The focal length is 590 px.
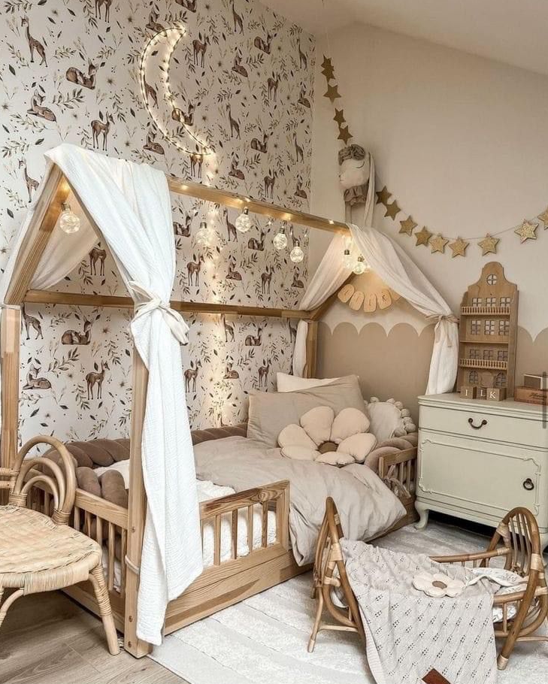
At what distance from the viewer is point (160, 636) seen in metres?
2.21

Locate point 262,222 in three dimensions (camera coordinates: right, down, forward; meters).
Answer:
(-0.09, -0.95, 4.67)

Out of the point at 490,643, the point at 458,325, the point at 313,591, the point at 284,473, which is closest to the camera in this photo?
the point at 490,643

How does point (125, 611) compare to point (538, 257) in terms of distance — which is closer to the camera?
point (125, 611)

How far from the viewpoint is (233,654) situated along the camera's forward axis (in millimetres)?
2319

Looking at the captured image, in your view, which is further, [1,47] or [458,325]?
[458,325]

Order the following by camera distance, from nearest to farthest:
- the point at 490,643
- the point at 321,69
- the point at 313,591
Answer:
the point at 490,643
the point at 313,591
the point at 321,69

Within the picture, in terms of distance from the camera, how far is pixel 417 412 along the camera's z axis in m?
4.36

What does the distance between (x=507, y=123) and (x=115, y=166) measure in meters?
2.72

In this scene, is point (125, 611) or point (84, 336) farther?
point (84, 336)

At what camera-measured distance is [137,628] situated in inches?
87.4

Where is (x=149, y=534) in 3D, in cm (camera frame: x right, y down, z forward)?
(-47, 73, 224)

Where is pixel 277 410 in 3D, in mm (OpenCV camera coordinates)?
(26, 477, 4117)

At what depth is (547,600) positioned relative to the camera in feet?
7.35

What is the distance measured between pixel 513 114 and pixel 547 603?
2.98m

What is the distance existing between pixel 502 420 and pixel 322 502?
1167 mm

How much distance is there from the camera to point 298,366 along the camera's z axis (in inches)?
187

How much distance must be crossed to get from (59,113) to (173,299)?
132cm

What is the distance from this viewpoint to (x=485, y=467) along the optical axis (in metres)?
3.43

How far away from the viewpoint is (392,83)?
4486mm

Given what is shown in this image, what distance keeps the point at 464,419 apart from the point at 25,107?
3.07 metres

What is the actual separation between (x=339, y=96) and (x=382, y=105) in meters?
0.48

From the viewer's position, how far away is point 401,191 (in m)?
4.42
